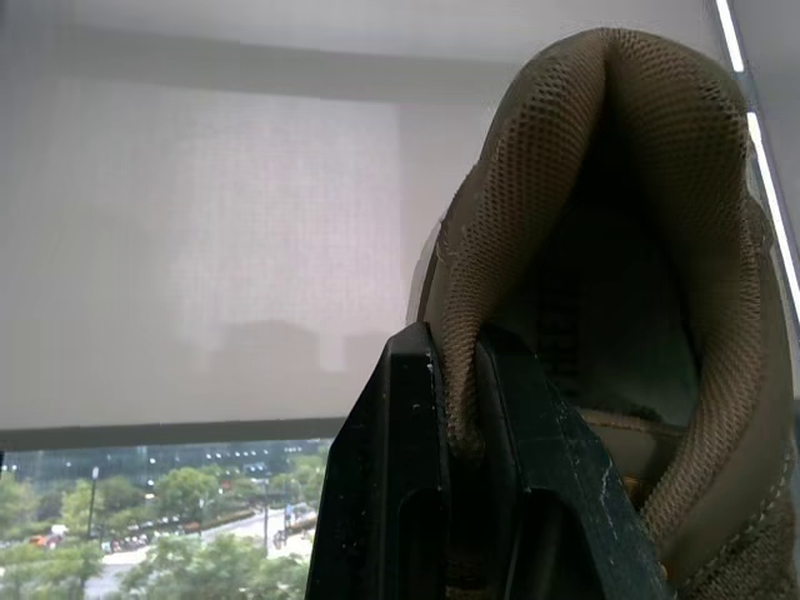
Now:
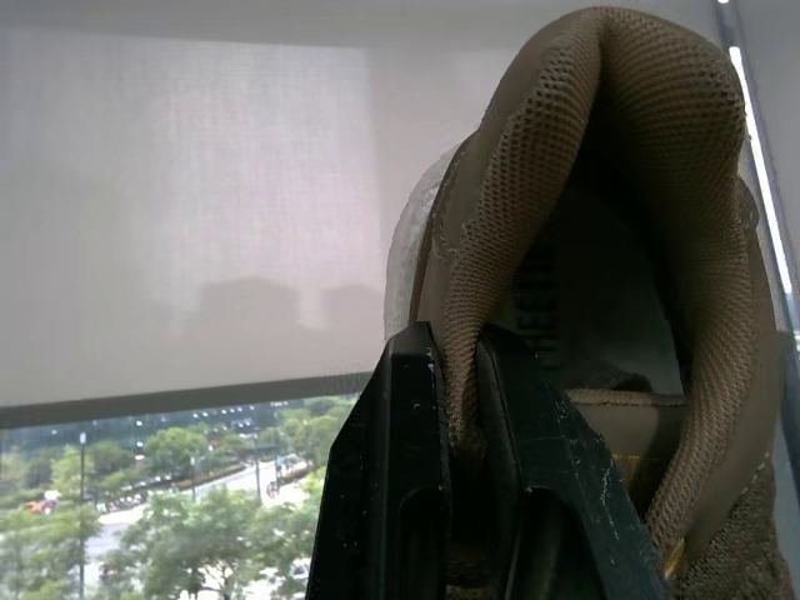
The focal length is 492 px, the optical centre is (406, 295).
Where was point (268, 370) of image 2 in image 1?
[279, 410]
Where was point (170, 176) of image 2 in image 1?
[193, 218]
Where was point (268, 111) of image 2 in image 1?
[288, 156]
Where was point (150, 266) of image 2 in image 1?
[169, 304]
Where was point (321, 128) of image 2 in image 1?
[340, 171]
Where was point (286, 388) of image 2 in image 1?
[303, 427]
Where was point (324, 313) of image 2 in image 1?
[337, 353]
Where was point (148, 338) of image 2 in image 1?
[162, 374]
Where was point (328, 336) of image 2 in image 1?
[340, 377]
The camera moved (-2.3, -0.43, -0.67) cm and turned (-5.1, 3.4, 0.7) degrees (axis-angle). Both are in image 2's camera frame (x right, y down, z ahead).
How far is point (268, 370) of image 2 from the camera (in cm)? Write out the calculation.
Match in image 1: (279, 410)
Lens distortion: small
Corrected for the turn = (279, 410) rotated by (5.1, -3.4, -0.7) degrees = (251, 368)
Disparity in x = 251 - 268 = -17 px
Pixels from centre = 251 - 406 = -155 px
Depth = (focal length * move right - pixels from centre * move ahead) / disparity = (492 * (-2.3) - (-155) * (-0.67)) / (-17) = (-1131.6 - 103.85) / (-17) = -1235.45 / (-17) = 72.7 cm
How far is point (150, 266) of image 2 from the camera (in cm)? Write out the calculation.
Match in image 1: (169, 304)
Lens distortion: small
Corrected for the turn = (169, 304) rotated by (5.1, -3.4, -0.7) degrees = (131, 263)
Disparity in x = 131 - 150 = -19 px
Pixels from centre = 131 - 406 = -275 px
Depth = (focal length * move right - pixels from centre * move ahead) / disparity = (492 * (-2.3) - (-275) * (-0.67)) / (-19) = (-1131.6 - 184.25) / (-19) = -1315.85 / (-19) = 69.3 cm
